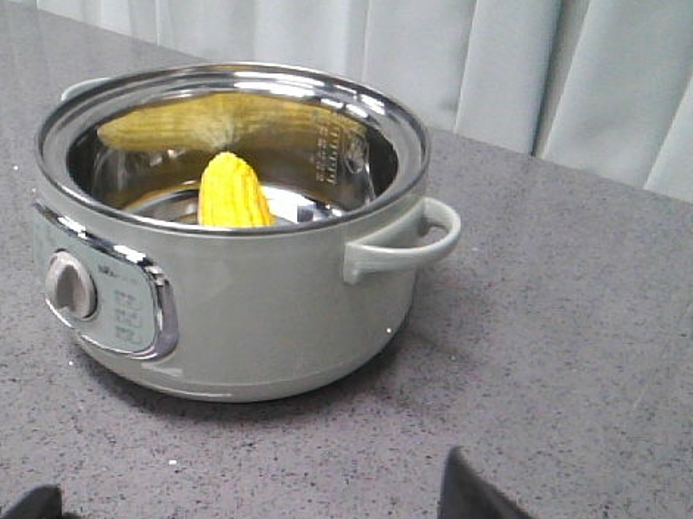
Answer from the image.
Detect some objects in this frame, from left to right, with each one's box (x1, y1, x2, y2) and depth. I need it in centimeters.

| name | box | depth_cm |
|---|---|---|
| gray metal pot | [34, 65, 461, 401] | 37.8 |
| yellow corn cob | [99, 93, 363, 151] | 53.8 |
| yellow corn cob | [199, 151, 274, 228] | 47.5 |

